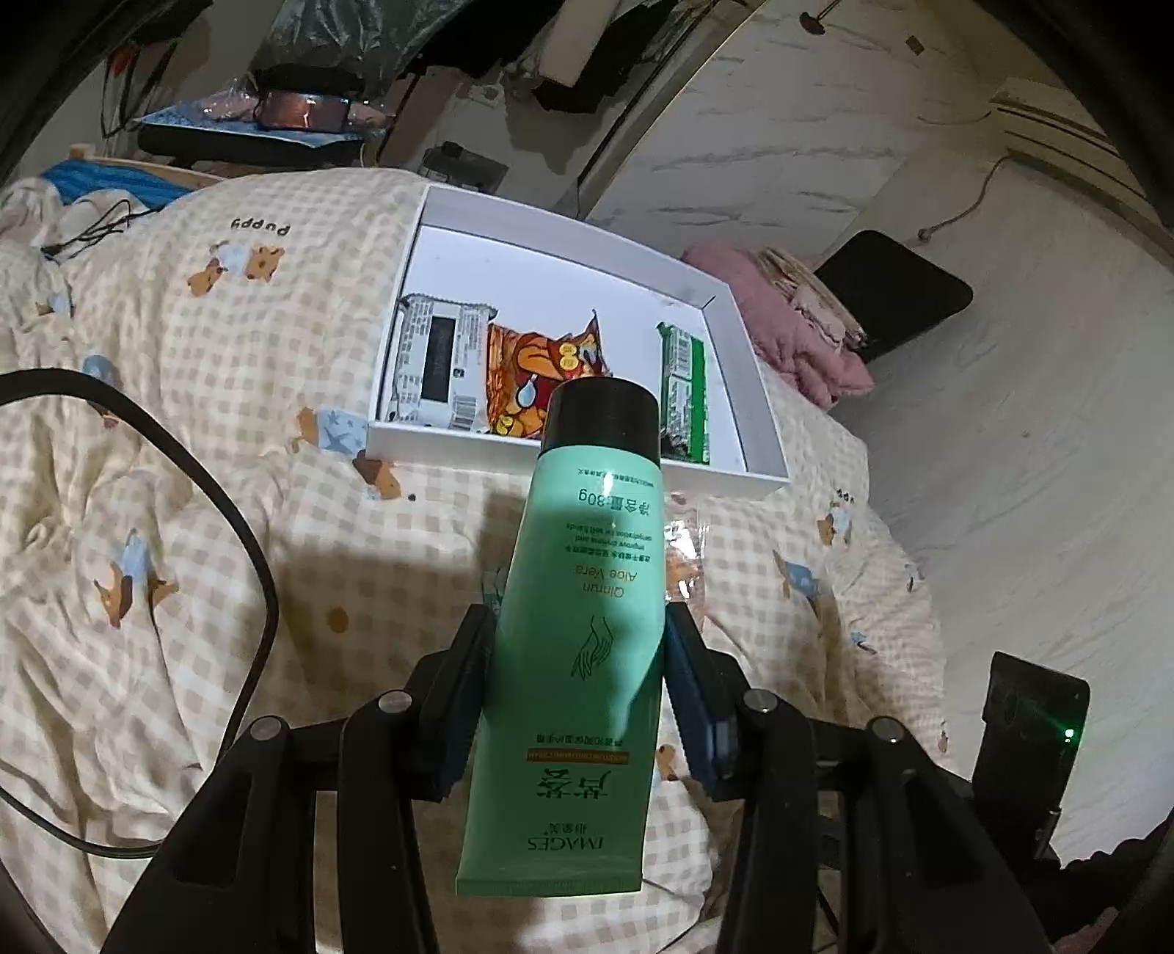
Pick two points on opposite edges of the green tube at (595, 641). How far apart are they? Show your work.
Physical size ≈ 3.7 cm
Endpoints: (497, 631), (658, 649)
Size in pixels = sqrt((658 - 497)^2 + (649 - 631)^2) = 162 px
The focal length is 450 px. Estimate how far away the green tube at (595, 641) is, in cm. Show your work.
Distance from the camera = focal length * physical size / size in pixels = 450 * 3.7 / 162 = 10.3 cm
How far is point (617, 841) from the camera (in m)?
0.073
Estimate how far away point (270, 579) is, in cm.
15.7
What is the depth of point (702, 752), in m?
0.071
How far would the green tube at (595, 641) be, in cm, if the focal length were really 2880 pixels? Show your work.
Distance from the camera = focal length * physical size / size in pixels = 2880 * 3.7 / 162 = 65.8 cm
